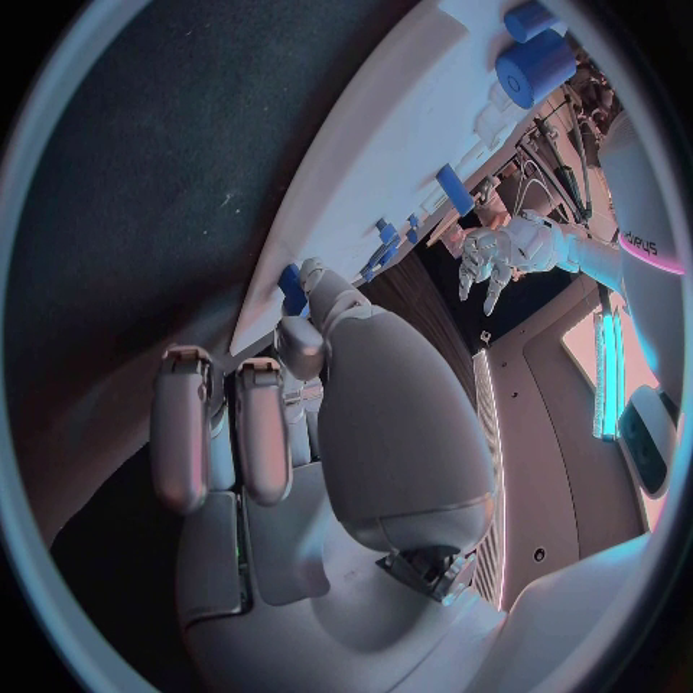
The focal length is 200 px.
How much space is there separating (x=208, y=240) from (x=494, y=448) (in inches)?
86.09

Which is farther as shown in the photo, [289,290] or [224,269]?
[289,290]

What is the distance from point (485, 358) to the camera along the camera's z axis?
2.486 meters

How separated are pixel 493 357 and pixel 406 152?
3224mm

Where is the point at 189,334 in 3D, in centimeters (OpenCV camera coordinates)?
(-8.9, -0.6, 9.5)

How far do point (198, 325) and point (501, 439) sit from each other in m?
2.233

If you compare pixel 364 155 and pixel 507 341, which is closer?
pixel 364 155

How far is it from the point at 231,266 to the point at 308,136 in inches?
2.35

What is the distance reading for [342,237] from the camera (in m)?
0.124

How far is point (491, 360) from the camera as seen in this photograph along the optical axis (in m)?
2.374

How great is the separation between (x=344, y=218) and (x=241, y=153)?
0.064m

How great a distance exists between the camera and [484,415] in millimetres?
1804

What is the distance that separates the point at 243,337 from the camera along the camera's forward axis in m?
0.155

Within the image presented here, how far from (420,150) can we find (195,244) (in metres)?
0.114

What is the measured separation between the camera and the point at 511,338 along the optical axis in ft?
7.544

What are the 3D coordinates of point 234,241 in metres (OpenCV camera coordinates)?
(-0.047, -0.037, 0.074)

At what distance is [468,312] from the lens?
262.4cm

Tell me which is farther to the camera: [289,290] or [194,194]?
[289,290]

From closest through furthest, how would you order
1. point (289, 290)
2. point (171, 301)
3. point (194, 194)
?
point (194, 194) → point (171, 301) → point (289, 290)

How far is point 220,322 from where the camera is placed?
0.375 feet

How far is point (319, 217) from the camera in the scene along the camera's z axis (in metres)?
0.079

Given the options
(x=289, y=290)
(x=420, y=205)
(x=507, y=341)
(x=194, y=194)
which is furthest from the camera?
(x=507, y=341)

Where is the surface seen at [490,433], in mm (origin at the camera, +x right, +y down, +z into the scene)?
(1526, 720, 1570)
